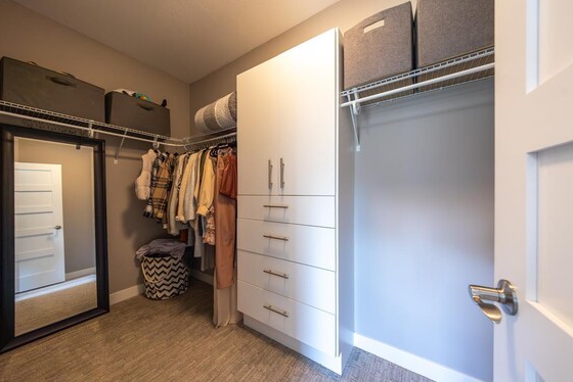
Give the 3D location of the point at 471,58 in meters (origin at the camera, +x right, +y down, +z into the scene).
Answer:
(0.82, -0.59, 0.99)

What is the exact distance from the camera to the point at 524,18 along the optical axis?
424 millimetres

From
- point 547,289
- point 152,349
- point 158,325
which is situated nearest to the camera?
point 547,289

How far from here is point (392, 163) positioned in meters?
1.39

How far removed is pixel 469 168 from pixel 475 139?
15cm

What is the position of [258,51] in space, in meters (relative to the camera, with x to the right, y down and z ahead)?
(-0.27, -1.33, 2.09)

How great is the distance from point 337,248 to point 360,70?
986 mm

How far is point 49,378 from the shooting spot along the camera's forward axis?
1.22 meters

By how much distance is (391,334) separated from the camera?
1395mm

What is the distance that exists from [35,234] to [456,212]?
114 inches

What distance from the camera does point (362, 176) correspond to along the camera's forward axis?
58.4 inches

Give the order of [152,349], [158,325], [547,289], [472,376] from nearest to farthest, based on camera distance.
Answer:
[547,289] < [472,376] < [152,349] < [158,325]

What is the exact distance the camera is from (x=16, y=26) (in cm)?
160

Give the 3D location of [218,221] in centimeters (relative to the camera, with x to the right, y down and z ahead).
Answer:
(-52, 24, 165)

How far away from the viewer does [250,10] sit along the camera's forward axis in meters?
1.70

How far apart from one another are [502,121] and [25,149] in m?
2.68

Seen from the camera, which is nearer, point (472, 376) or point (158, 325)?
point (472, 376)

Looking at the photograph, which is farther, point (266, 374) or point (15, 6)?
point (15, 6)

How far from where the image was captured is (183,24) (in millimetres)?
1810

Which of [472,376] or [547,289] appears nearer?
[547,289]

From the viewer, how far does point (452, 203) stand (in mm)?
1216

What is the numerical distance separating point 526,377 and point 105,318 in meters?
2.55

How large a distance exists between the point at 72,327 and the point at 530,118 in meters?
2.76
